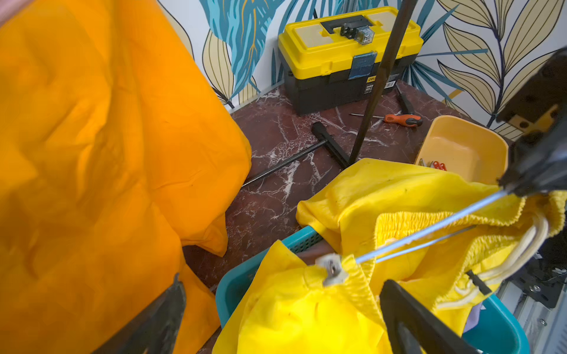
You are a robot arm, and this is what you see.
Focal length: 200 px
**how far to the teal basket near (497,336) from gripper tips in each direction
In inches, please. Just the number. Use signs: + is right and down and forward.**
[+11.5, +8.5, +3.4]

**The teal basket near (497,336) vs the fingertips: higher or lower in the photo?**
lower

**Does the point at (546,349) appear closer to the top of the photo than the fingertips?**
no

